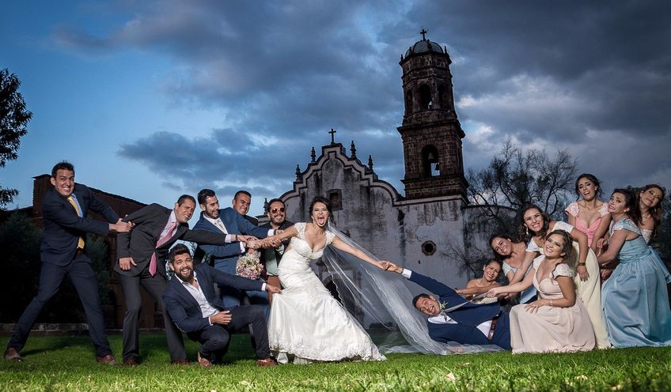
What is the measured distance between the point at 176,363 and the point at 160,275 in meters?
1.34

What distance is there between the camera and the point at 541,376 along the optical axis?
3.92 m

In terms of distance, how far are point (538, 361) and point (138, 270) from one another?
5406 millimetres

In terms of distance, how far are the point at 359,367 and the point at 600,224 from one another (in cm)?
505

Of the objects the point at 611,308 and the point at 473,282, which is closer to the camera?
the point at 611,308

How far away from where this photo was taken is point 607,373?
3983mm

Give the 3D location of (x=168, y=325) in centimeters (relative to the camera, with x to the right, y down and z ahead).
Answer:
(-232, 180, 788)

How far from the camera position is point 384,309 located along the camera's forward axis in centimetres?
966

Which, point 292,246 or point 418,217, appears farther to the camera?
point 418,217

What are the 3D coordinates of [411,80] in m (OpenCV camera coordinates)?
(5.36, -8.22, 39.72)

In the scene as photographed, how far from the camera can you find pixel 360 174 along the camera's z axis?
130ft

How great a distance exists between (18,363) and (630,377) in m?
6.95

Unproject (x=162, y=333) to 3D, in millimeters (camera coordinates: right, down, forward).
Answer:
(-5981, 4752, 19614)

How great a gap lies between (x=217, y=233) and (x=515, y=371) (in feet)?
17.1

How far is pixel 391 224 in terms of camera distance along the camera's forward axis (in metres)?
38.0

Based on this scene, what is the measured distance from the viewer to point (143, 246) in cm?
806

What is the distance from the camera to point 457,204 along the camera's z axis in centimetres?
3715

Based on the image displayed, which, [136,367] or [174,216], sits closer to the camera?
[136,367]

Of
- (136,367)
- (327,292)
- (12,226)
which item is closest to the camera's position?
(136,367)

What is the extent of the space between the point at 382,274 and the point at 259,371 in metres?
3.95

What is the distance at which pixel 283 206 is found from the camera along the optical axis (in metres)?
9.35

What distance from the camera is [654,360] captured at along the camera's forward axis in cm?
478

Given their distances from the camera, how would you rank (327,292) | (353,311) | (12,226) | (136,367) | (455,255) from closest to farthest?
(136,367), (327,292), (353,311), (12,226), (455,255)
